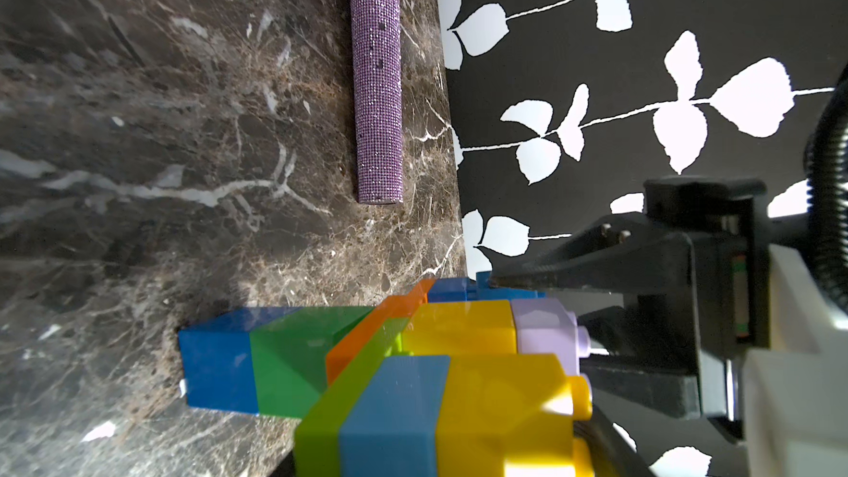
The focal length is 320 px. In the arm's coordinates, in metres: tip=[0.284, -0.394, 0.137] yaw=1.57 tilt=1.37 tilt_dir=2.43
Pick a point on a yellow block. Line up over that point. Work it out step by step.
Yellow block: at (453, 328)
Where the gripper would land: (453, 415)
Offset right in the image ~ 0.003 m
Offset up in the image ~ 0.023 m
Image right, in the arm's axes = (cos(yaw), sin(yaw)) = (cos(1.57), sin(1.57)) = (0.001, 1.000)
Image up, in the arm's axes = (-sin(yaw), cos(yaw)) = (-1.000, 0.001)
Move = offset right * image right + offset up * image up = 0.003 * (0.001, 1.000) + 0.023 * (-1.000, 0.001) = (-0.023, 0.003) m
Target = tip + move = (0.284, -0.394) + (-0.023, 0.003) = (0.261, -0.391) m
Distance to move = sqrt((-0.023)**2 + 0.003**2) = 0.023 m
Lined up before the move (within 0.02 m)? 0.023 >= 0.02, so no
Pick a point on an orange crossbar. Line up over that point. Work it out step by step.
Orange crossbar: at (398, 306)
Where the gripper would land: (453, 415)
Offset right in the image ~ 0.013 m, ignoring height (the point only appears left of the landing spot because of the viewpoint)
Offset up in the image ~ 0.033 m
Image right, in the arm's axes = (cos(yaw), sin(yaw)) = (cos(1.57), sin(1.57)) = (0.001, 1.000)
Image up, in the arm's axes = (-sin(yaw), cos(yaw)) = (-1.000, 0.001)
Move = offset right * image right + offset up * image up = 0.013 * (0.001, 1.000) + 0.033 * (-1.000, 0.001) = (-0.033, 0.013) m
Target = tip + move = (0.284, -0.394) + (-0.033, 0.013) = (0.251, -0.381) m
Distance to move = sqrt((-0.033)**2 + 0.013**2) = 0.035 m
Lined up before the move (within 0.02 m)? 0.035 >= 0.02, so no
